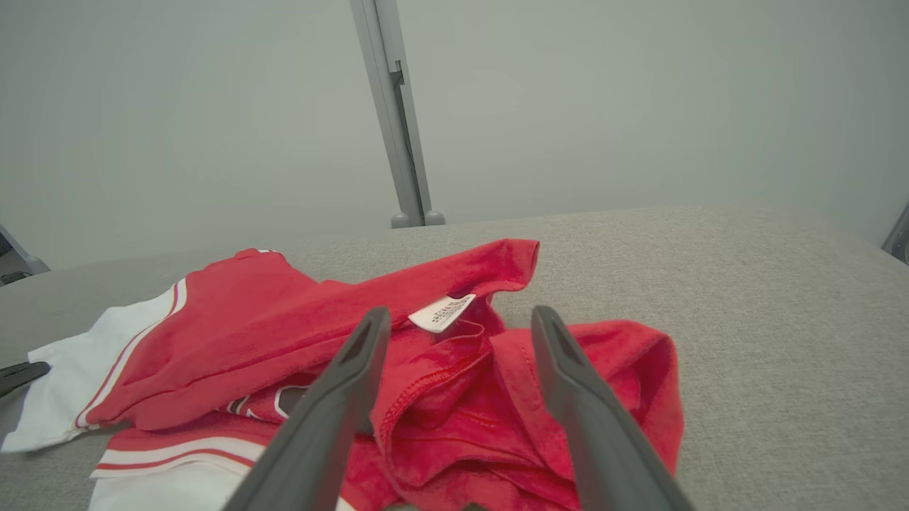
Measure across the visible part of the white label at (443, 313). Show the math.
True size ~ 3.1 cm
Opposite edges: (419, 326), (475, 297)
Apparent size = sqrt((475 - 419)**2 + (326 - 297)**2) = 63 px
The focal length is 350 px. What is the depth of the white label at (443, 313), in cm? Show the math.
Depth = focal length * true size / apparent size = 350 * 3.1 / 63 = 17.2 cm
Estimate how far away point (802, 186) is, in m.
0.628
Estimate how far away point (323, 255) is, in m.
0.357
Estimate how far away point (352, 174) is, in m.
0.682
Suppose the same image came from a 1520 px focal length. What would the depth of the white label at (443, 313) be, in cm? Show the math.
Depth = focal length * true size / apparent size = 1520 * 3.1 / 63 = 74.8 cm
